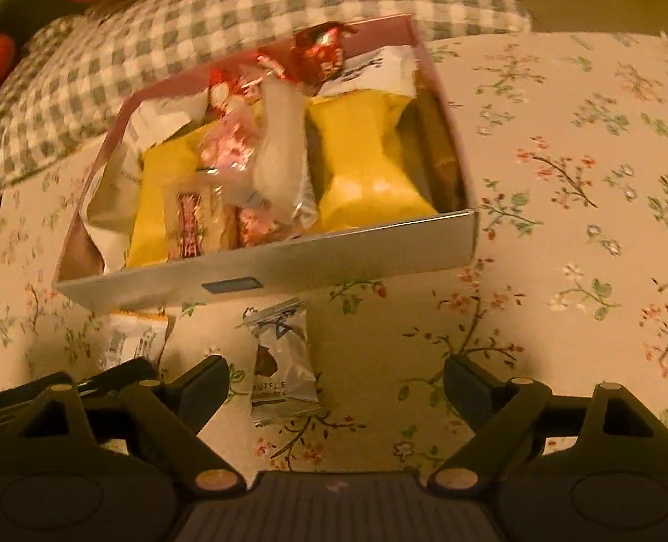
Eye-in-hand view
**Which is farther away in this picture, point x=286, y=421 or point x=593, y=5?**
Point x=593, y=5.

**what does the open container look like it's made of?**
It looks like it's made of thin cardboard.

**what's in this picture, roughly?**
A black gripper is over a floral cloth where a box full of wrapped snacks sits, with a couple of small packets lying in front of it.

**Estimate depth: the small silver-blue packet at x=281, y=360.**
7.3 inches.

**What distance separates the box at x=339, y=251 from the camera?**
7.2 inches.

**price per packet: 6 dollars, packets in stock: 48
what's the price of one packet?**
6 dollars

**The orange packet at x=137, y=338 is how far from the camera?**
8.5 inches.

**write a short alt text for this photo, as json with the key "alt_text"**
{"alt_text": "An open box of wrapped treats on a flowery cloth, with black gripper jaws at the bottom edge"}

